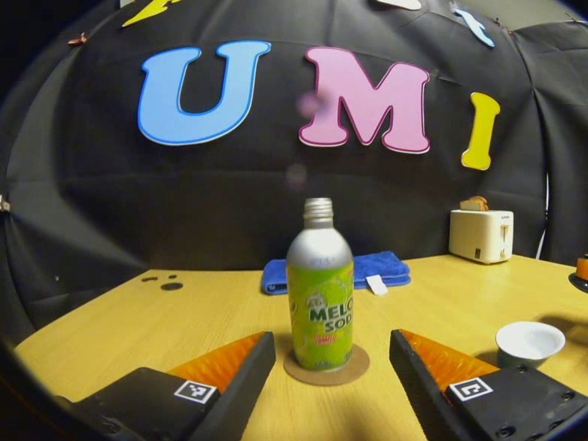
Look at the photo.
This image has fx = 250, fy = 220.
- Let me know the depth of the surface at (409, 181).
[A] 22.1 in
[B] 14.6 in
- [A] 22.1 in
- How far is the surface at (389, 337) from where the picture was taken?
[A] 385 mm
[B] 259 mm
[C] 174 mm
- [B] 259 mm
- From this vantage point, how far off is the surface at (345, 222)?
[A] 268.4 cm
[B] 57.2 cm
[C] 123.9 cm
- [B] 57.2 cm
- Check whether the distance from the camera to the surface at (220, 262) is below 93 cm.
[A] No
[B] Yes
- [B] Yes
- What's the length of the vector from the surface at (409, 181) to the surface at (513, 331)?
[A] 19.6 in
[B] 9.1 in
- [A] 19.6 in
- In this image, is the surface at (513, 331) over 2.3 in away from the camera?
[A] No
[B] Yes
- [B] Yes
